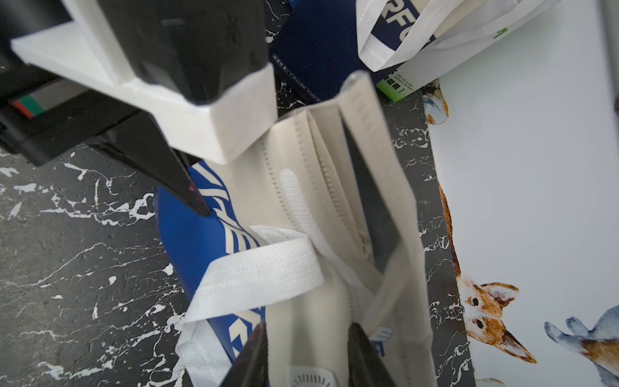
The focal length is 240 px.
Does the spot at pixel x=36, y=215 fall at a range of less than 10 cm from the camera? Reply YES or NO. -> NO
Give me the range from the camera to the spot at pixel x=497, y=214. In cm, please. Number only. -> 46.0
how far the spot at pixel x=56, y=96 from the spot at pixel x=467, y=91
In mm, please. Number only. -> 566
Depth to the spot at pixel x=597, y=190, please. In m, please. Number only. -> 0.350
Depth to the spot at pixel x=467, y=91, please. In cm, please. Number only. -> 46.7
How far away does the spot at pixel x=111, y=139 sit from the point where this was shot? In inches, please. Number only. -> 4.3
